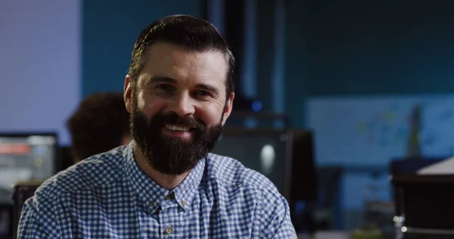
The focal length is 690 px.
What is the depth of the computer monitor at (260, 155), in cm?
253.3
